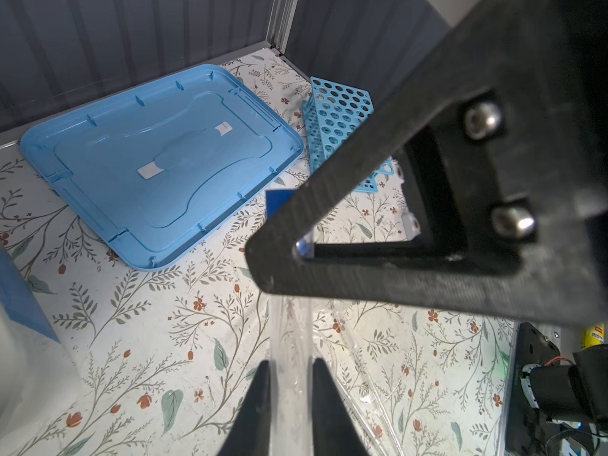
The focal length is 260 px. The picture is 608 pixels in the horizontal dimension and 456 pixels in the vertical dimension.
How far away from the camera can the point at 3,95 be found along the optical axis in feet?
0.993

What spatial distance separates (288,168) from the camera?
43.6 cm

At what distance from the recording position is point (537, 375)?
38.8 cm

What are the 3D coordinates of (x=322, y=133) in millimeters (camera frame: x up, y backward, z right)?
(147, -426, 29)

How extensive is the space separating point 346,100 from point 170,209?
1.202 feet

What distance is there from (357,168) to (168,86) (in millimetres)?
482

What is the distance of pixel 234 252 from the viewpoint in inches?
13.45

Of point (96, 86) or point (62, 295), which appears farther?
point (96, 86)

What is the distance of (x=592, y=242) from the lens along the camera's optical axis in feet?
0.164

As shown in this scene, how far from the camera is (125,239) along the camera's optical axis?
0.294 m

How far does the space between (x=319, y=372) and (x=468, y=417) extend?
39.2 cm

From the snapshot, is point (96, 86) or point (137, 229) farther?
point (96, 86)

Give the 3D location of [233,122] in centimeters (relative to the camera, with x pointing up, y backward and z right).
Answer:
(17.1, -43.9, -12.3)

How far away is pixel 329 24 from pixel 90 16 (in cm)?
44.6

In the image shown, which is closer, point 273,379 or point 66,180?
point 273,379

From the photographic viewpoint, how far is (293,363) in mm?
90

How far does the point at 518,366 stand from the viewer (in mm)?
412

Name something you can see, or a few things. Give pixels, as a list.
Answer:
- clear test tube [291,343]
